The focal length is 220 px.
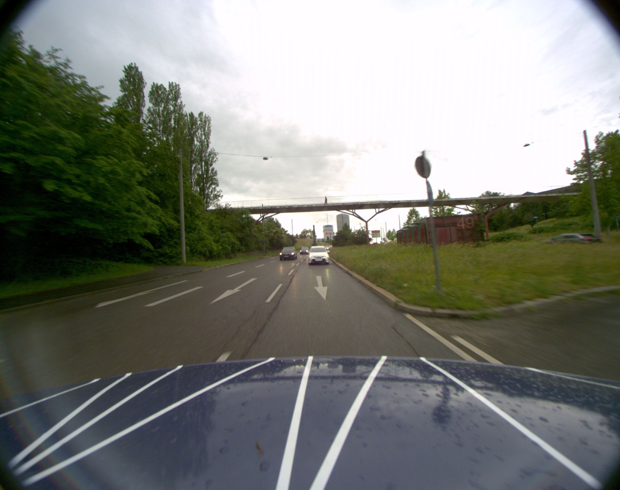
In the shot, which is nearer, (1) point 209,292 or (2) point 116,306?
(2) point 116,306

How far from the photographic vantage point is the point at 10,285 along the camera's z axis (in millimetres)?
9373

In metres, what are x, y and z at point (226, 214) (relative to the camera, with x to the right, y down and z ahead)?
(-12.34, -4.83, 31.58)

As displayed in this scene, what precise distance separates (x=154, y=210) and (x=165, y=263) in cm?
847

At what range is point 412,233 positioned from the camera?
21.7 metres

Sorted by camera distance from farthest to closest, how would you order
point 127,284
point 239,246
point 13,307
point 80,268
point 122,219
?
point 239,246 > point 80,268 > point 122,219 > point 127,284 > point 13,307

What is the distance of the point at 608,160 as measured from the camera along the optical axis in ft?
71.7

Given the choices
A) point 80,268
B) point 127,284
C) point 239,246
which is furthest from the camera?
point 239,246

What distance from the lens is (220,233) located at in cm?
2721

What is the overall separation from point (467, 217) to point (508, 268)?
35.6ft

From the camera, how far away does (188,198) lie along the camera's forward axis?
2490 centimetres

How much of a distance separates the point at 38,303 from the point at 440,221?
74.6 ft

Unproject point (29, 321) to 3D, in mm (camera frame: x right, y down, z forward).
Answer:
(-7304, 1914, 5648)

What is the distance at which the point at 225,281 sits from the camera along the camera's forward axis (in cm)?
1095

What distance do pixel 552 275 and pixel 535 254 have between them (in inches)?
116

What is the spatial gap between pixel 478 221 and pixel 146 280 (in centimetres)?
2346

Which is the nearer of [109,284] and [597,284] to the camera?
[597,284]

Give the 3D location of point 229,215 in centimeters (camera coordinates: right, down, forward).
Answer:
(-1141, -444, 3024)

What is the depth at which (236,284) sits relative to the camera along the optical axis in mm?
10001

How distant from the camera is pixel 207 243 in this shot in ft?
75.5

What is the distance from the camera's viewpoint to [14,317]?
5.76m

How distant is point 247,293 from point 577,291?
9.56 metres

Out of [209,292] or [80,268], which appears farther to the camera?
[80,268]
